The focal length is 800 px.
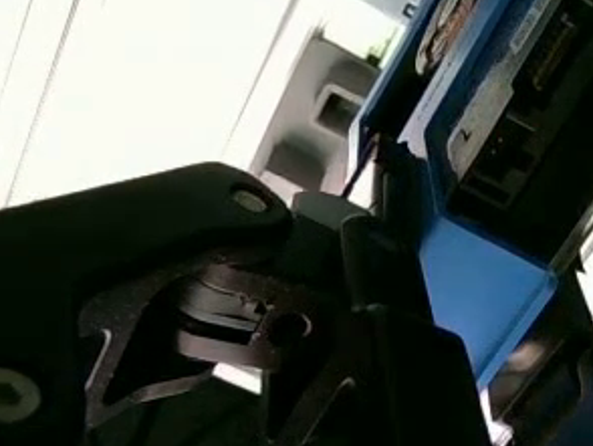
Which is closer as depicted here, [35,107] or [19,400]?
[19,400]

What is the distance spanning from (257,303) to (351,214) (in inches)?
0.98

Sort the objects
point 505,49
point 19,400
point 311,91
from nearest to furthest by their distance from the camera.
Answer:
point 19,400 < point 505,49 < point 311,91

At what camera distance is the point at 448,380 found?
0.285 ft

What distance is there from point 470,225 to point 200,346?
0.05m

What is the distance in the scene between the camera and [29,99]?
558 mm

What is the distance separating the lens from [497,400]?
5.23 inches

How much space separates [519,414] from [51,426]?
0.08 meters

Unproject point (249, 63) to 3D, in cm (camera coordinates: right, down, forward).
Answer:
(-2.8, -10.1, 52.8)

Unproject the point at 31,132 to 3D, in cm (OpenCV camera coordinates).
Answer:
(-17.5, -5.9, 56.8)

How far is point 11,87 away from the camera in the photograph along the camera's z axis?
556 mm

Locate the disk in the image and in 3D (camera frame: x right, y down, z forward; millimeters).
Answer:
(577,29), at (43, -30, 119)

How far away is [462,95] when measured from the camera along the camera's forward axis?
0.15 meters

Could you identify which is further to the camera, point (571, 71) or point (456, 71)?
point (456, 71)

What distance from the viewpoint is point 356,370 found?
0.09m

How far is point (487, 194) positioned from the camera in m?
0.13

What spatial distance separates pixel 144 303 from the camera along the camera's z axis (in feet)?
0.31

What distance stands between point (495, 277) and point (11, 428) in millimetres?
80
